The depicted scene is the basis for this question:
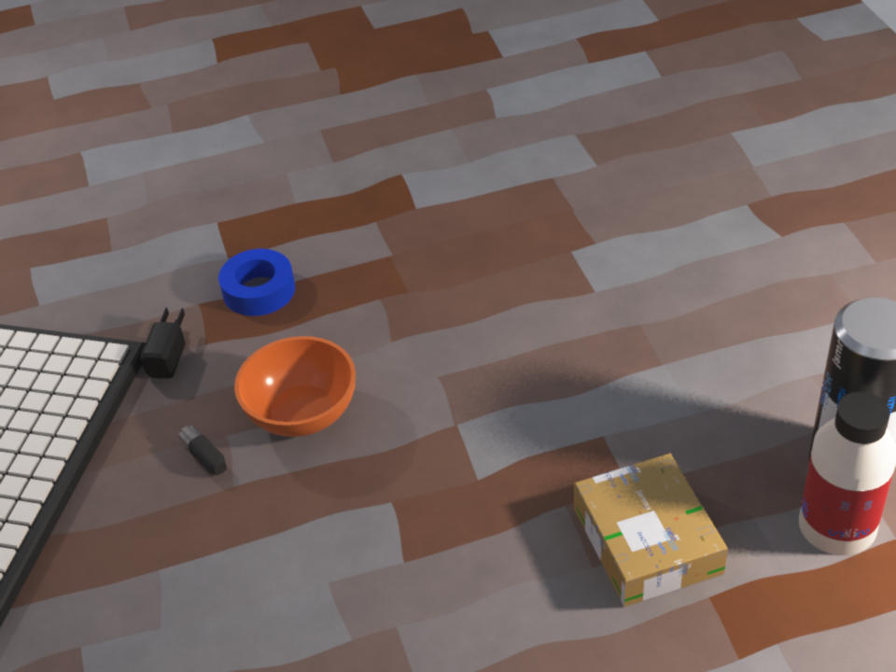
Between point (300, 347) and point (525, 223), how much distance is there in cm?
23.5

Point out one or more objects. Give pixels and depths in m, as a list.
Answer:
- charger [163, 347]: 0.985 m
- box [649, 529]: 0.838 m

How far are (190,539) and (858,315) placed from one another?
453 millimetres

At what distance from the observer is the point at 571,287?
1041mm

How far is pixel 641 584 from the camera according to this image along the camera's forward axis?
0.821 meters

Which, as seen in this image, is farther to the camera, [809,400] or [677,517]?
[809,400]

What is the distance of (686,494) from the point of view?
856 mm

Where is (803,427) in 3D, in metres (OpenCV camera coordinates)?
(0.246, 0.063, 0.926)

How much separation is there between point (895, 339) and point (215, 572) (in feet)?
1.482

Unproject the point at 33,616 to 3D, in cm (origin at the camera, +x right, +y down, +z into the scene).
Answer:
(-26.6, 18.0, 85.7)

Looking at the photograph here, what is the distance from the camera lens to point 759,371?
0.966 metres

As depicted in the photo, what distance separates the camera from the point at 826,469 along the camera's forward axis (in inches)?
31.67

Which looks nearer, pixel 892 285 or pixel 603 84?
pixel 892 285

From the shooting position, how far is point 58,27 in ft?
4.477

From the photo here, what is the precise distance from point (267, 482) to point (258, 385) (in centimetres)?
7.9

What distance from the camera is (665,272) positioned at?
3.433 feet

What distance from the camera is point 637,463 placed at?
0.876 metres

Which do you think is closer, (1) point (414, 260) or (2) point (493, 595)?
(2) point (493, 595)
